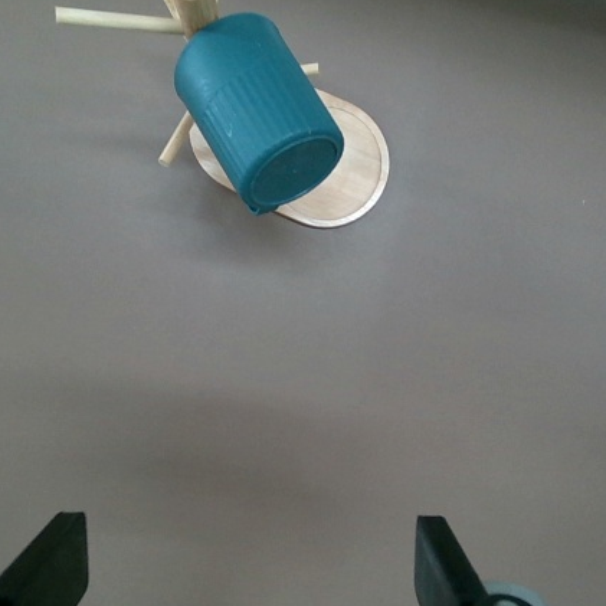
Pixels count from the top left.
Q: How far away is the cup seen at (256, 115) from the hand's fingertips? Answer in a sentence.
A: Measured at the fingertips, my distance to the cup seen at (256, 115) is 9.6 inches.
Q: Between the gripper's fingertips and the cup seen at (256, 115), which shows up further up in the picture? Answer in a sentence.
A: In the picture, the cup seen at (256, 115) appears further up.
